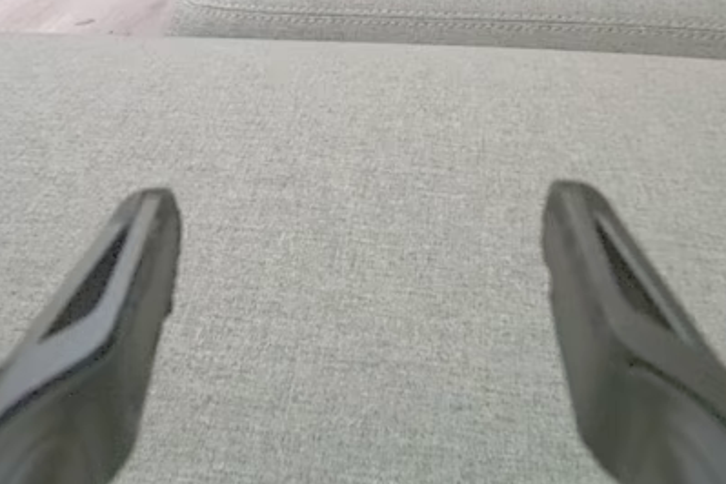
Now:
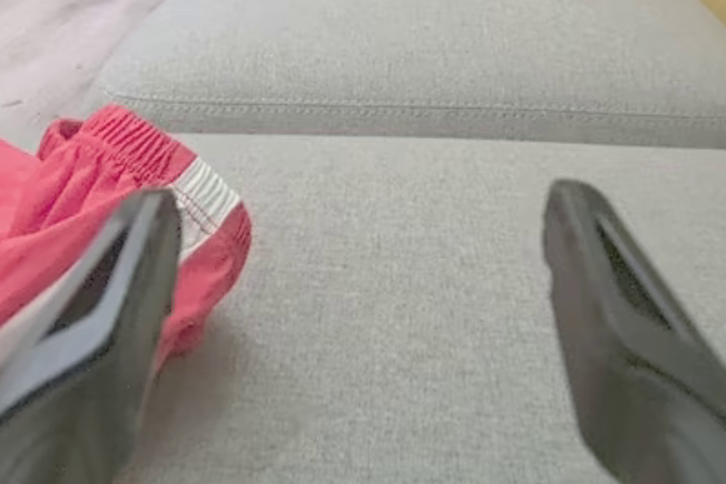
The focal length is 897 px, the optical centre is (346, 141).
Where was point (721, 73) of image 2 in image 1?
out of view
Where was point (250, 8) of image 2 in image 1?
out of view
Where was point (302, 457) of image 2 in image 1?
[416, 356]
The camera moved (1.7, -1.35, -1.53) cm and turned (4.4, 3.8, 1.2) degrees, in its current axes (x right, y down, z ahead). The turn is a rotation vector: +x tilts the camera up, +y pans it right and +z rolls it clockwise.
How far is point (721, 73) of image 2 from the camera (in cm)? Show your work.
Same point in image 1: out of view, so can't triangulate
Depth ~ 69.0 cm
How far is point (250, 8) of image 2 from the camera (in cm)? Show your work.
Same point in image 1: out of view, so can't triangulate
Depth ~ 77.7 cm
